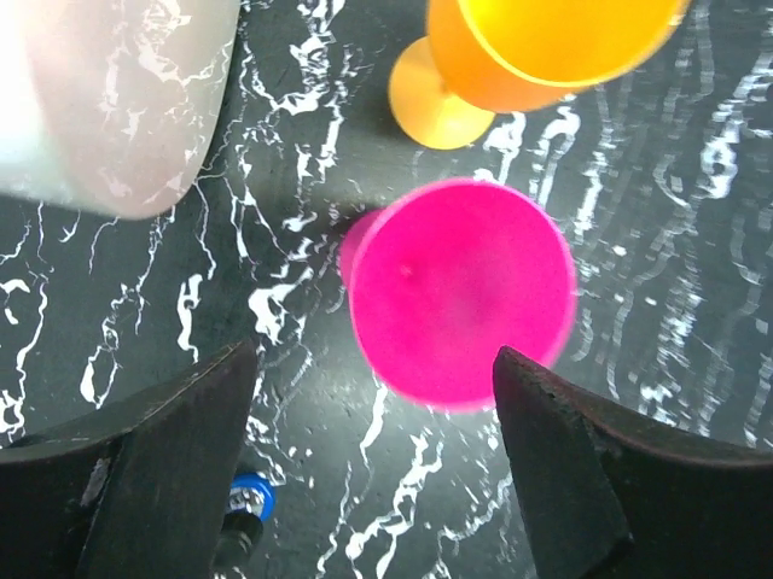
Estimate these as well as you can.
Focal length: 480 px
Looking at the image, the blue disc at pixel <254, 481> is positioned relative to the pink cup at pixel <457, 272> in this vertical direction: down.
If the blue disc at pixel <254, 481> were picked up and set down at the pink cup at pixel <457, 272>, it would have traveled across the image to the right.
